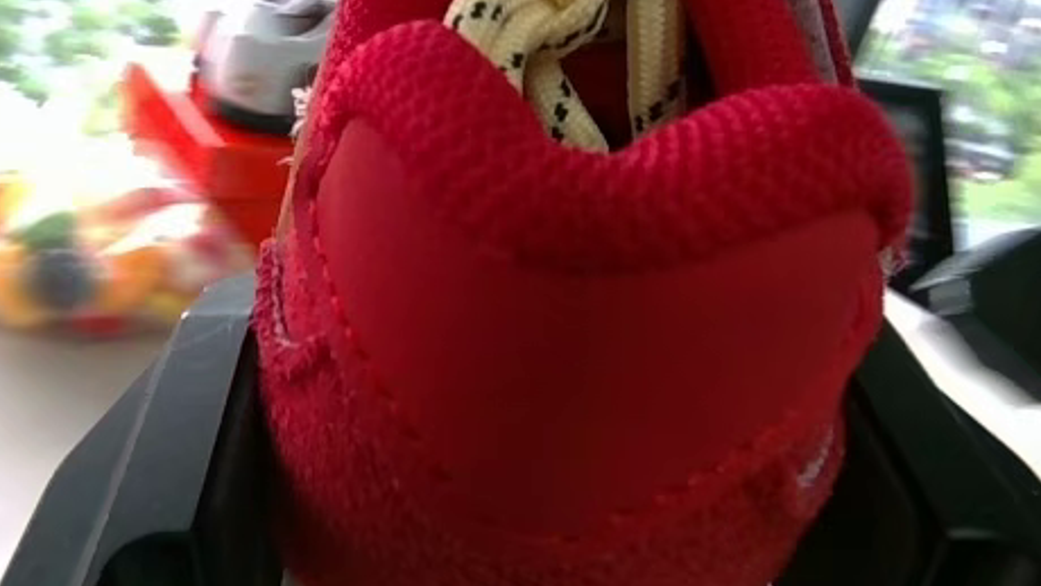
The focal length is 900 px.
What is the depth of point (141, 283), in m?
0.366
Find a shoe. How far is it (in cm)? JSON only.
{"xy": [566, 315], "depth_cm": 5.5}
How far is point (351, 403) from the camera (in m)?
0.062
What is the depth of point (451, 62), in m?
0.060
